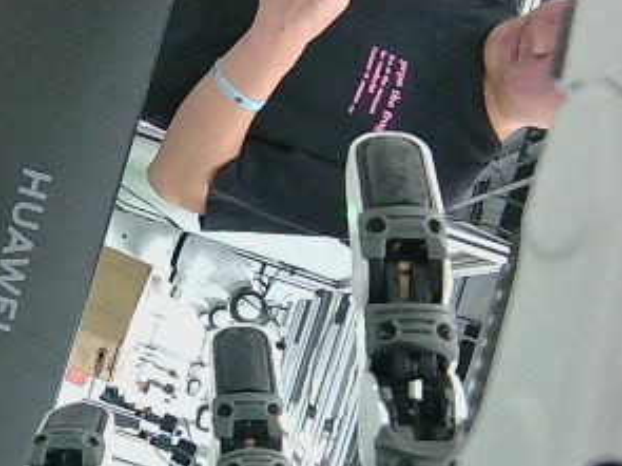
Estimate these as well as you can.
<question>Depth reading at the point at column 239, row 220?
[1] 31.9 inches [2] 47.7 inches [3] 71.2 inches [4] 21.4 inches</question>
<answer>2</answer>
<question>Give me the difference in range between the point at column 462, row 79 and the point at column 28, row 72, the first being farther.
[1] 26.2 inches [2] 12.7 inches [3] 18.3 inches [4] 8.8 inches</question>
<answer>1</answer>
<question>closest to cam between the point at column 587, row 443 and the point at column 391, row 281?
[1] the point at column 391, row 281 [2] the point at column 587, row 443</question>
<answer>2</answer>
